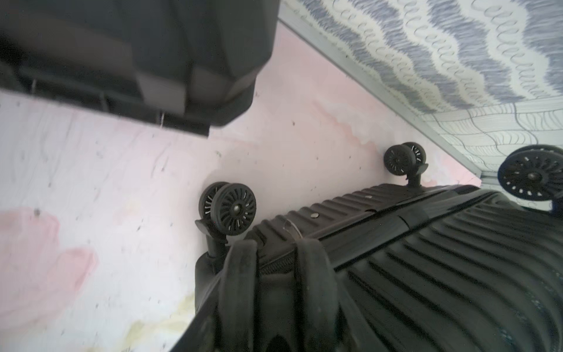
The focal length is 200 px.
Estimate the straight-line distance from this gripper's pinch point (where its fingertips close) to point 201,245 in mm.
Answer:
173

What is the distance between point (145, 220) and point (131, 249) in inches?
1.25

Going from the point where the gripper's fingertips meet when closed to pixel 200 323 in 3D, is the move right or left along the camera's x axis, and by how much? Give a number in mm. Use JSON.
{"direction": "left", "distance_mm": 23}

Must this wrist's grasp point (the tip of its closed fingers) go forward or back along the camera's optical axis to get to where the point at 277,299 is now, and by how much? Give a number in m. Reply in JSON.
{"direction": "back", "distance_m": 0.021}

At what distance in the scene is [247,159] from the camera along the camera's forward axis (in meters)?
0.25

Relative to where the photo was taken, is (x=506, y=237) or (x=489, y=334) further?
(x=506, y=237)

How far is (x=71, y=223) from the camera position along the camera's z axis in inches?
7.30

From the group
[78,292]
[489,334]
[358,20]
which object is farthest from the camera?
[358,20]

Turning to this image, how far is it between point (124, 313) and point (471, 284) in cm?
31.3

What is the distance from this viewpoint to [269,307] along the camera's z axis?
72 millimetres

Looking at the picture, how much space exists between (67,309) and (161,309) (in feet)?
0.27

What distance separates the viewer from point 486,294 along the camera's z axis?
0.13m

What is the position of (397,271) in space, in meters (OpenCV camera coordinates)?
(0.088, 0.068, 0.146)

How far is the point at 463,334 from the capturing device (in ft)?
0.36

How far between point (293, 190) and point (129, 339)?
245 mm

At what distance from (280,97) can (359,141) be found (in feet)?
0.51

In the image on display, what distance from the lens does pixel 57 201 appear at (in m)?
0.18

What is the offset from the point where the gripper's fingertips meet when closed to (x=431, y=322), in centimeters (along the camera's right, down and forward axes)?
(8.9, 3.1, 1.9)

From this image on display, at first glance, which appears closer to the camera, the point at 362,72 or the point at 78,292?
the point at 78,292

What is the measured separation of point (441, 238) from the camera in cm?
18.0

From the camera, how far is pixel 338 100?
0.31 meters

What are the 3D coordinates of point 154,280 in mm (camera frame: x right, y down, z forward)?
(-139, 113, 220)

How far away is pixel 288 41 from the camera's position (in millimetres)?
262

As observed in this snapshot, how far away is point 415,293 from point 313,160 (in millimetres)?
194

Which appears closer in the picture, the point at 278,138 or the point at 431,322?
the point at 431,322

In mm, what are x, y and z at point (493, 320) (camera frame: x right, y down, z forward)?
(128, 82, 117)

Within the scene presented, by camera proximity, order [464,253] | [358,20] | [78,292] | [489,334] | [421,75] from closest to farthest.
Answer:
[489,334] < [464,253] < [78,292] < [358,20] < [421,75]
